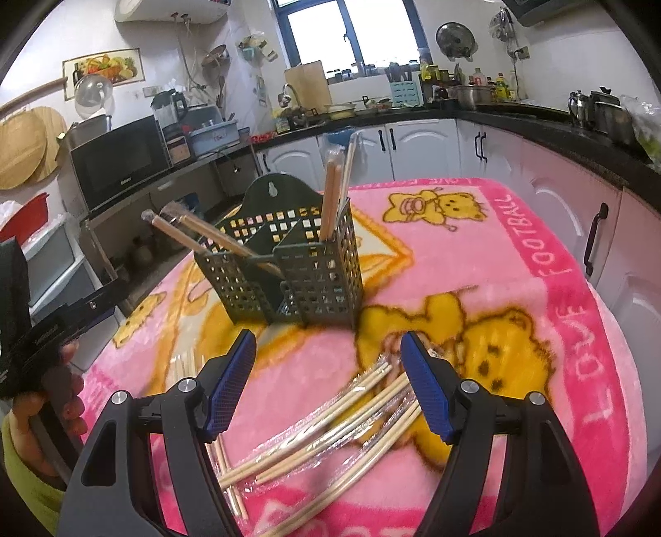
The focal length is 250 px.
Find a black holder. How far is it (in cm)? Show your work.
Location: (279, 217)
Edge pixels: (276, 322), (284, 174)
Size in the image = √((284 − 276)² + (322 − 174)²) = 148 px
Real size ≈ 17.4 cm
Depth = focal length × real size ÷ size in the image = 250 × 17.4 ÷ 148 = 29.4 cm
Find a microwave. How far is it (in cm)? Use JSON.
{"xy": [124, 157], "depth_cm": 64.9}
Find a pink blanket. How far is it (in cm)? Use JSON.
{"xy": [460, 265], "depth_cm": 30.9}
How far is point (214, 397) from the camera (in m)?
0.07
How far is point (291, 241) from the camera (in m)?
0.26
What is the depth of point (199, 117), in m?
1.18
